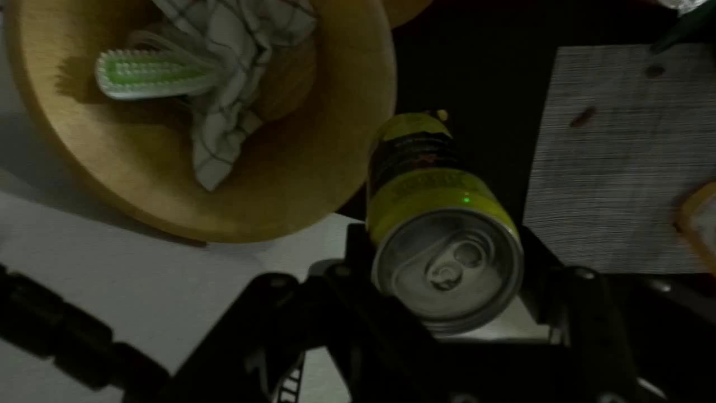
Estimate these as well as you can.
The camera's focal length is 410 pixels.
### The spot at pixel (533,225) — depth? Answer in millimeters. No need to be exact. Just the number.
582

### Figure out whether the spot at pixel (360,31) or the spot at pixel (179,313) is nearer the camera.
spot at pixel (360,31)

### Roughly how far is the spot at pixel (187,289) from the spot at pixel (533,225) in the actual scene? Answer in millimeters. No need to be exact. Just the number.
482

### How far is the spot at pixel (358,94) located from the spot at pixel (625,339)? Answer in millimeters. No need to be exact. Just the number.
313

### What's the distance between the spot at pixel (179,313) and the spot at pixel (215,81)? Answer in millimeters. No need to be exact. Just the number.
327

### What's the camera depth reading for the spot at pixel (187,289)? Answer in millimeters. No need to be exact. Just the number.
540

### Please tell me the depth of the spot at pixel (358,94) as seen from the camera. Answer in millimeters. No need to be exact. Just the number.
369

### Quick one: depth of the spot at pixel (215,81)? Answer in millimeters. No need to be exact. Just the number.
390

